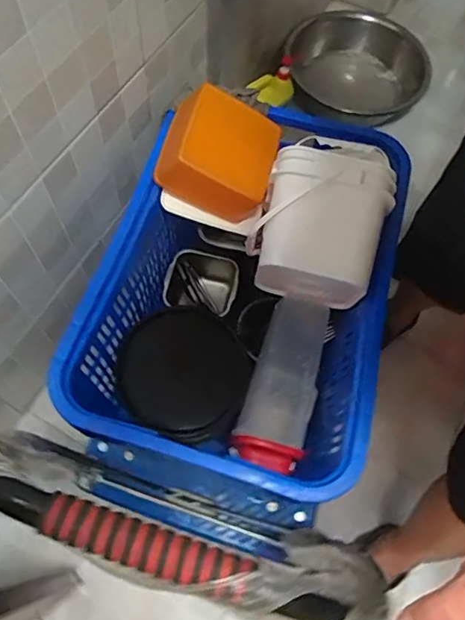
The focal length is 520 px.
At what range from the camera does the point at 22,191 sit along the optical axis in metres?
0.78

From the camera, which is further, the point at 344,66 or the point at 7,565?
the point at 344,66

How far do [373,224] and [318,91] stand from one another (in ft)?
3.35

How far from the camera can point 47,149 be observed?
30.96 inches

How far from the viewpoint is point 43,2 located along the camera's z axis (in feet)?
2.02

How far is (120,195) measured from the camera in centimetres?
106.9

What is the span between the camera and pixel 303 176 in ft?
2.65

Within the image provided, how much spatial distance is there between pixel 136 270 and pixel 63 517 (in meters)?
0.56

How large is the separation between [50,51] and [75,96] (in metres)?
0.10

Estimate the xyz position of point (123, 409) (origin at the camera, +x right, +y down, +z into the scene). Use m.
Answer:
(-0.205, 0.184, 1.001)

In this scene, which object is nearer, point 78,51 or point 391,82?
point 78,51

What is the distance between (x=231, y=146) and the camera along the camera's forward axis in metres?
0.88

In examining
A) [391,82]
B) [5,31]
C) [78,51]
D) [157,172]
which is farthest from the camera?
[391,82]

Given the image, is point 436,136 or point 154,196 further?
point 436,136

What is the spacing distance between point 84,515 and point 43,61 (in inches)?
22.65

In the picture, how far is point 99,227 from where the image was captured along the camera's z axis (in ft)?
3.50

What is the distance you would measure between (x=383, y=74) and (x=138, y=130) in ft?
3.25

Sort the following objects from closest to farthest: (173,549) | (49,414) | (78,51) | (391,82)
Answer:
(173,549), (78,51), (49,414), (391,82)

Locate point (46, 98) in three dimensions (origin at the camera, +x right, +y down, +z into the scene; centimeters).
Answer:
(-27.2, -31.1, 72.4)

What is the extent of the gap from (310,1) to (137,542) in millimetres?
1489

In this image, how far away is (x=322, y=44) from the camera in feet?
5.24

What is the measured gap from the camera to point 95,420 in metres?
0.76

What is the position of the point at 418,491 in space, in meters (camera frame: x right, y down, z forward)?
(0.418, 0.401, 1.232)
